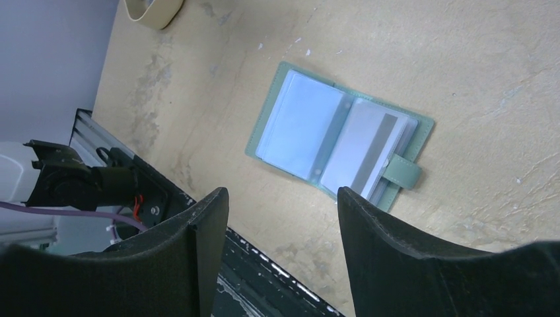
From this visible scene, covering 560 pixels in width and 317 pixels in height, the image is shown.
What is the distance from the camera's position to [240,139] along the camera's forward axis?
36.3 centimetres

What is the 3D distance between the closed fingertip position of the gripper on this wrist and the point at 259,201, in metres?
0.196

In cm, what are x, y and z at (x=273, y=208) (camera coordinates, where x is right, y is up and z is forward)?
(-1.4, -5.2, 33.0)

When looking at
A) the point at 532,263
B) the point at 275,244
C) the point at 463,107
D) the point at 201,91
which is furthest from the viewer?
the point at 201,91

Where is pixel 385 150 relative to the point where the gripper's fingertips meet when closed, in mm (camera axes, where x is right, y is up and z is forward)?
(86, 26, 92)

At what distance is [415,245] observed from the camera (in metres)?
0.074

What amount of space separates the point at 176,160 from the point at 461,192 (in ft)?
1.213

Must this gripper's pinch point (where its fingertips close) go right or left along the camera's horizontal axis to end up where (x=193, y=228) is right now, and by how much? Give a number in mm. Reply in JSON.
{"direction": "left", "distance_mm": 28}

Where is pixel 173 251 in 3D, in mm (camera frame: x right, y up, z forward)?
(-30, -23, 76)

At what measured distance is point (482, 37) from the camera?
0.223 meters

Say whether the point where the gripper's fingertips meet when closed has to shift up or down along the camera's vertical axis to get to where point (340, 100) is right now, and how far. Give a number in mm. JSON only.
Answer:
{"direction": "up", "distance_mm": 76}

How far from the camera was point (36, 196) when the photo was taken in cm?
34.5

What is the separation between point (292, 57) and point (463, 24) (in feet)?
0.542

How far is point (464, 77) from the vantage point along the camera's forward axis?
0.229 metres

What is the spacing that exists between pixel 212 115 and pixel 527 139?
1.104ft

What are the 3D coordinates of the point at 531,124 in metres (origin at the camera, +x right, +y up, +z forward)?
(0.178, 0.028, 0.205)

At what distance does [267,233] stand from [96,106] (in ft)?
1.647

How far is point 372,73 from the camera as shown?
27.1cm

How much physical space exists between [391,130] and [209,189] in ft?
0.831

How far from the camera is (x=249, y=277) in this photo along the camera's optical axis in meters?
0.341

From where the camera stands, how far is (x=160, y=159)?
1.507 feet

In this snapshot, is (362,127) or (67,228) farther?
(67,228)

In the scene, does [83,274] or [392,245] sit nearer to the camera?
[83,274]

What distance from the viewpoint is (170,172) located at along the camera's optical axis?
443 millimetres

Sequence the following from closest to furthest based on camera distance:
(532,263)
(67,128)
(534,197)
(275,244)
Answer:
(532,263), (534,197), (275,244), (67,128)

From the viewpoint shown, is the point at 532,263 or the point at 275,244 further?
the point at 275,244

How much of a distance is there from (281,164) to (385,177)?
4.09 inches
